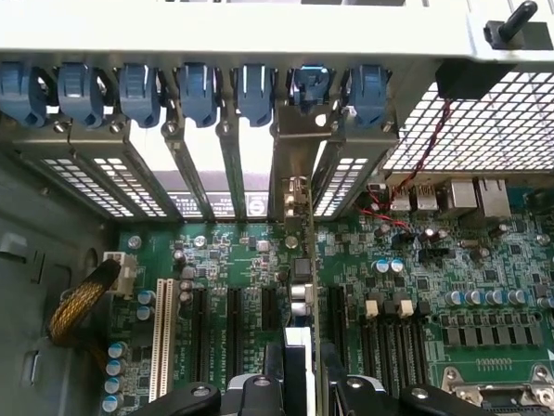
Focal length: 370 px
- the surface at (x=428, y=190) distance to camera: 23.6 cm
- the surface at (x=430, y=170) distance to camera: 21.8 cm
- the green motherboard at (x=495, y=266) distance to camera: 23.9 cm
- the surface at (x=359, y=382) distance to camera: 9.8 cm
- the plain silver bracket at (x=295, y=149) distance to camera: 14.5 cm
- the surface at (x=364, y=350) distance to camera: 21.7 cm
